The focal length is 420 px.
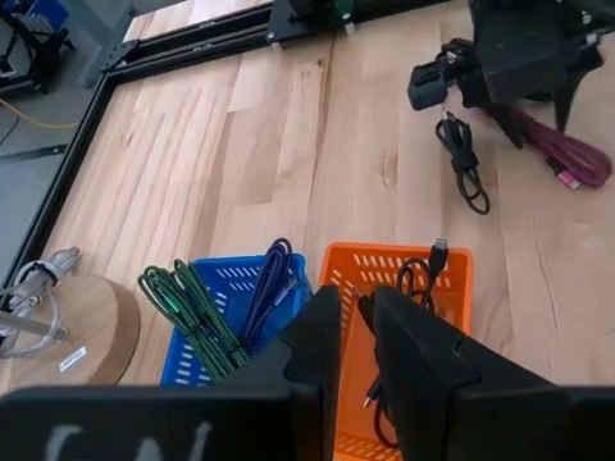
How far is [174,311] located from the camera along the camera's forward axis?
1.126 ft

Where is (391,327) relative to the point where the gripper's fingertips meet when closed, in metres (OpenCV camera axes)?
(0.004, 0.000, -0.023)

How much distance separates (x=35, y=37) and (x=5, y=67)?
0.887 feet

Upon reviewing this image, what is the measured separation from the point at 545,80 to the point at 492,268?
14.8 cm

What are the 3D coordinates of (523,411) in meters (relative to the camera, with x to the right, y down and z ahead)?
(0.022, 0.019, 0.042)

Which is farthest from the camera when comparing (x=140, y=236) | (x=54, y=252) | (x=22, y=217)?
(x=22, y=217)

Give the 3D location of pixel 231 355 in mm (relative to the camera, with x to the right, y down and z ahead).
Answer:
(-61, 101, 336)

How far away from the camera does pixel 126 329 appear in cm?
42.8

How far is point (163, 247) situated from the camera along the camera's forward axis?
0.492 meters

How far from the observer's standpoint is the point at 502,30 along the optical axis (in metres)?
0.280

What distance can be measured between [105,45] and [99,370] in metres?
2.956

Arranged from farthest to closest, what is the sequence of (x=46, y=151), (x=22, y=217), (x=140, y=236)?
(x=46, y=151)
(x=22, y=217)
(x=140, y=236)

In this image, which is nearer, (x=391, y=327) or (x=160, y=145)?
(x=391, y=327)

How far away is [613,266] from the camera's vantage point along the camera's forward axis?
0.304m

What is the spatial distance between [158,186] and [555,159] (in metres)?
0.453

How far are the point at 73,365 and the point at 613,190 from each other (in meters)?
0.516

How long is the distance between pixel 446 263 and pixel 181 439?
28.9cm

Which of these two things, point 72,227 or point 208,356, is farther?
point 72,227

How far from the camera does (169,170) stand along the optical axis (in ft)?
1.811

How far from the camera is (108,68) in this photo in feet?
2.326

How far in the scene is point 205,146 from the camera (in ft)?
1.801

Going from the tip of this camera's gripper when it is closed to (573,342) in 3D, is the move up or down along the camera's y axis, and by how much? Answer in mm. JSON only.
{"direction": "down", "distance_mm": 61}

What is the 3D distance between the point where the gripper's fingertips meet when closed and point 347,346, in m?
0.251

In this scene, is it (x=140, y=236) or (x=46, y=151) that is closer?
(x=140, y=236)

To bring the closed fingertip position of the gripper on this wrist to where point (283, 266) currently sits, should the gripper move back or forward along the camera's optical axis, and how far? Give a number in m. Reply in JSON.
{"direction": "forward", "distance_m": 0.231}

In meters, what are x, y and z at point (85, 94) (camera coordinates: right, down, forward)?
(-1.385, -0.851, 2.623)

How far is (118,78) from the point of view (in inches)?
27.56
